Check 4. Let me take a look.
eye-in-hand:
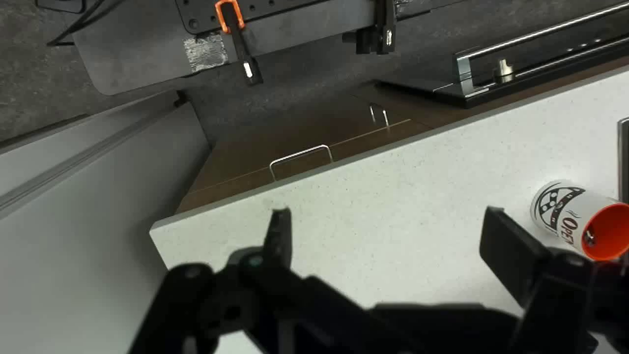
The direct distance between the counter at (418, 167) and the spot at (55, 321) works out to 48 cm.
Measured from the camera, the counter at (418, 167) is 51 cm away.
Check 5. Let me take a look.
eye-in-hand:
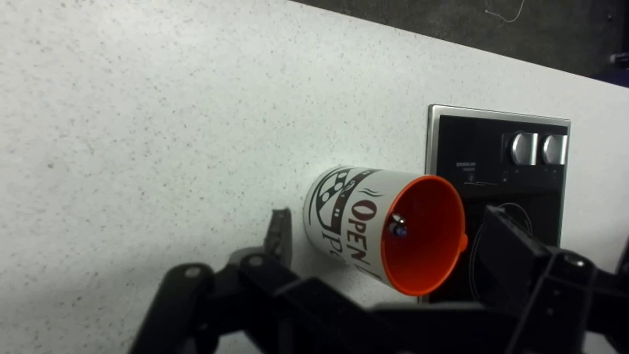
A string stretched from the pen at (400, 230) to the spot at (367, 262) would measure 4 cm.
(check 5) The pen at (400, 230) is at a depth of 21 cm.
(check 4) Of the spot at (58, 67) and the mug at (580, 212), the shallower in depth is the mug at (580, 212).
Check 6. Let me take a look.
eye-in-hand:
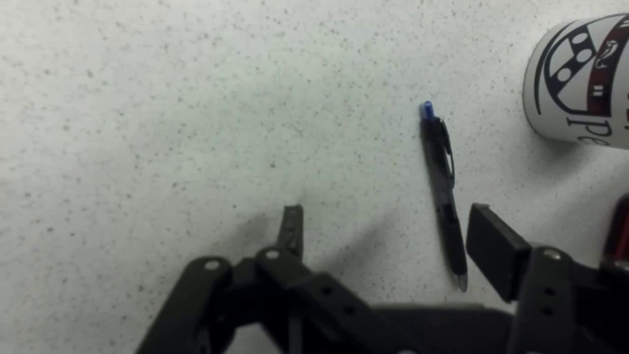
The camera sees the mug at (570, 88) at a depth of 21 cm.
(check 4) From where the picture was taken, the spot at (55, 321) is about 41 cm away.
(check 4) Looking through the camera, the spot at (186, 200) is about 59 cm away.
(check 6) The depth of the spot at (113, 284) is 17 cm.
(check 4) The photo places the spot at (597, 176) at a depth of 56 cm.
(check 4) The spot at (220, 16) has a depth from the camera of 47 cm.
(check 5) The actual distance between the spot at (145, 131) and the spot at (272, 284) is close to 17 cm.
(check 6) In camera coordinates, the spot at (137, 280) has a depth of 17 cm.
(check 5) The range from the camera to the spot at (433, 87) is 37 cm.
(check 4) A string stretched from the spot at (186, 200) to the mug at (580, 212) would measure 57 cm.
